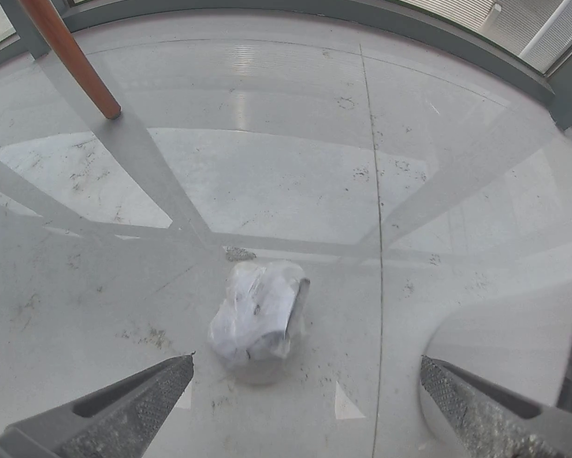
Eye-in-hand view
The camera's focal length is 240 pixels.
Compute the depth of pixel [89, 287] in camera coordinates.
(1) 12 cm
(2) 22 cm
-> (2) 22 cm
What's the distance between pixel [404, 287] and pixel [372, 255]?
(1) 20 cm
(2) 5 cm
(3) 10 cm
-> (2) 5 cm
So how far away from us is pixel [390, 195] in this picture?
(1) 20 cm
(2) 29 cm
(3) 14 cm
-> (2) 29 cm
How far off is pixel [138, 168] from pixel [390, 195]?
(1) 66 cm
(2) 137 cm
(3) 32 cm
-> (3) 32 cm
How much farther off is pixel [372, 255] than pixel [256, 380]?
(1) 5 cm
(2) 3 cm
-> (1) 5 cm
